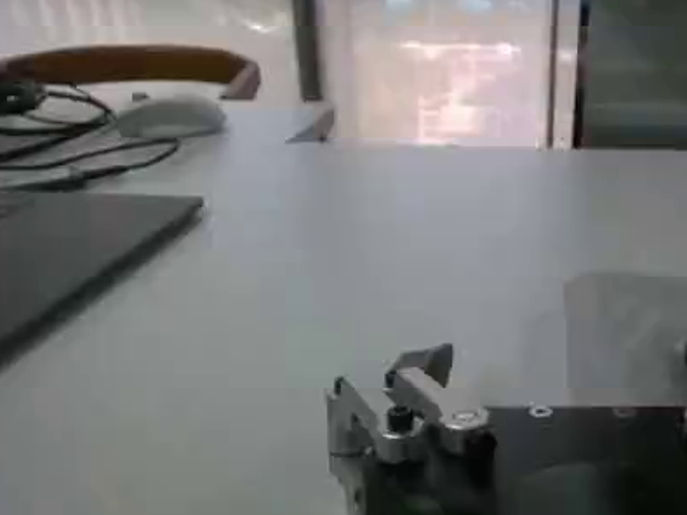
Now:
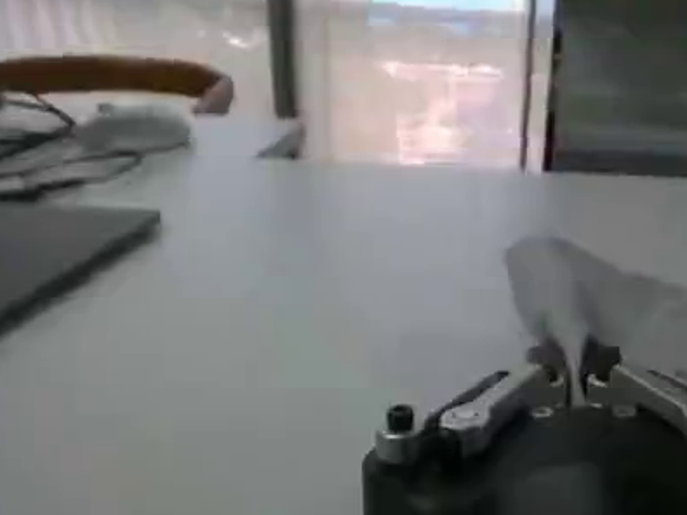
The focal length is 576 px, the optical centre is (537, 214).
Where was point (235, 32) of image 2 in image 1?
[257, 17]
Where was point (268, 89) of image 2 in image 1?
[293, 73]
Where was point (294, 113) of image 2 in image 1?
[319, 97]
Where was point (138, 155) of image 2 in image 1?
[176, 142]
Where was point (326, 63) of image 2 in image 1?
[349, 45]
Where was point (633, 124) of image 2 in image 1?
[663, 98]
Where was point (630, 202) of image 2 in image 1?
[670, 178]
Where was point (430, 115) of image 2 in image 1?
[453, 94]
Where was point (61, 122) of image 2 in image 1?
[99, 111]
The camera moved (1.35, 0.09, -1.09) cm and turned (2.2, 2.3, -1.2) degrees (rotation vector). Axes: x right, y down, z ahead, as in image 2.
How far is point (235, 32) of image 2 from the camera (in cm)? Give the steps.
Same point in image 1: (257, 17)
Lens distortion: small
Corrected for the turn = (257, 17) rotated by (-2.2, -2.3, 1.2) degrees = (236, 32)
Disparity in x = 236 - 235 = 1 px, too small to triangulate
Depth ≈ 163.2 cm
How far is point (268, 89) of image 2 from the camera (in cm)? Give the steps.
Same point in image 1: (293, 73)
Lens distortion: small
Corrected for the turn = (293, 73) rotated by (-2.2, -2.3, 1.2) degrees = (270, 89)
Disparity in x = 270 - 268 = 2 px, too small to triangulate
Depth ≈ 168.2 cm
